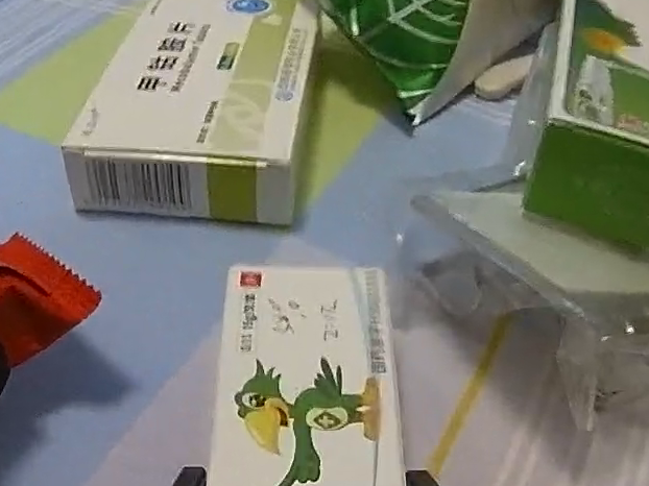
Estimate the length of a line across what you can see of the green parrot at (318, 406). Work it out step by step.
Physical span: about 2.6 cm
Edges: (252, 436), (375, 382)
Apparent span = sqrt((375 - 252)^2 + (436 - 382)^2) = 134 px
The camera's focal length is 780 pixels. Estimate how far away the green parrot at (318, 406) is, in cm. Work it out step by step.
Distance = focal length * physical span / apparent span = 780 * 2.6 / 134 = 15.1 cm
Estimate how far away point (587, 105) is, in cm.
18.1
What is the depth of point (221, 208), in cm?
23.5
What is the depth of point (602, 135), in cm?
17.5
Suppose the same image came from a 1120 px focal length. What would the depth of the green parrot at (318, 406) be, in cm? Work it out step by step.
Distance = focal length * physical span / apparent span = 1120 * 2.6 / 134 = 21.7 cm
